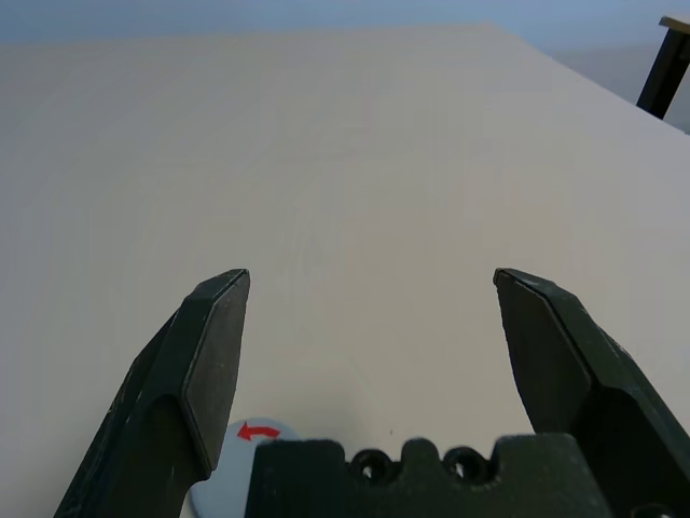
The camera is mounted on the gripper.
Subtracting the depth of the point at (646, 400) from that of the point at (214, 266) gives 22.9 centimeters.
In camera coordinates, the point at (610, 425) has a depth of 7.8 centimeters.
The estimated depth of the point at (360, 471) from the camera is 6.1 centimeters.
